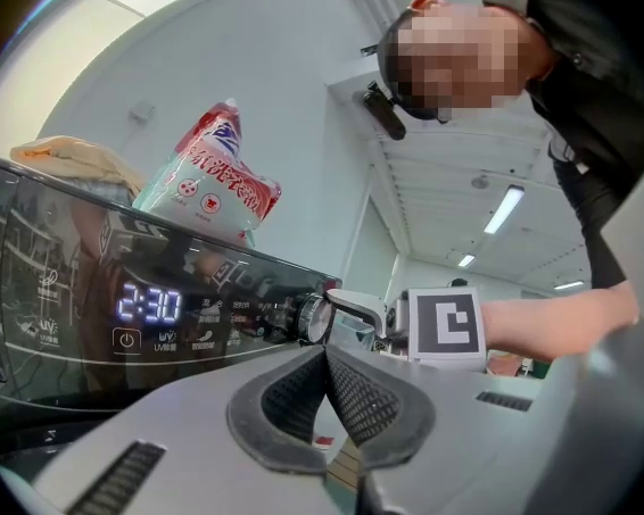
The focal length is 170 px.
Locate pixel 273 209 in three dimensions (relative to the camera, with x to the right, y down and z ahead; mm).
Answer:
(-301, -300, 1034)

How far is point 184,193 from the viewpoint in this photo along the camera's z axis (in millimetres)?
158

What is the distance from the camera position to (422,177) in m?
2.146

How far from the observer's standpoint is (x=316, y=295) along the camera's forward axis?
232mm

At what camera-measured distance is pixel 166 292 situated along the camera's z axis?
85 mm

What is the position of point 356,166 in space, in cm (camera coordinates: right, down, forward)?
(37.7, -100.3, 174.8)

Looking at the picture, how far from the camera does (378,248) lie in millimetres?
3337

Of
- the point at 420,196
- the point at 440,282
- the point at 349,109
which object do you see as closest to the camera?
the point at 349,109

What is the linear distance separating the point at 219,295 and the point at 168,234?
56 mm

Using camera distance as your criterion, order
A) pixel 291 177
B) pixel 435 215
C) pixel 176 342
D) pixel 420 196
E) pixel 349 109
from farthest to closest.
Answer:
pixel 435 215 > pixel 420 196 > pixel 349 109 > pixel 291 177 > pixel 176 342

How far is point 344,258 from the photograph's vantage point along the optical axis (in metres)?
1.904

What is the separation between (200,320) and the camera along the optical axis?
0.345 ft

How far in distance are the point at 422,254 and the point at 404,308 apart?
5.504 metres

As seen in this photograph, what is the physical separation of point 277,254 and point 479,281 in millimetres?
5577

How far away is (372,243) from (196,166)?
3.060 metres

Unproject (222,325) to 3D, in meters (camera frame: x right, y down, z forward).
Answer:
(-0.080, 0.054, 0.120)

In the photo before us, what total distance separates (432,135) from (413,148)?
0.304 metres

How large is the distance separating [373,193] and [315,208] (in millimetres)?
1580

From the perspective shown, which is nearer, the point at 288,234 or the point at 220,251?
the point at 220,251

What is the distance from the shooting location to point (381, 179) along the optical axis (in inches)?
88.19

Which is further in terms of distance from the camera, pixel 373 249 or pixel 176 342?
pixel 373 249

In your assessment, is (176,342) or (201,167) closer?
(176,342)

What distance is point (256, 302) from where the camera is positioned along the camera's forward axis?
148 mm
